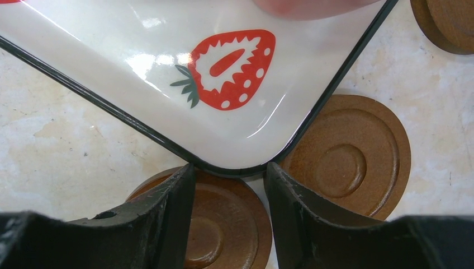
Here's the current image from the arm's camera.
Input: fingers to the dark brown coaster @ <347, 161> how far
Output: 88 mm
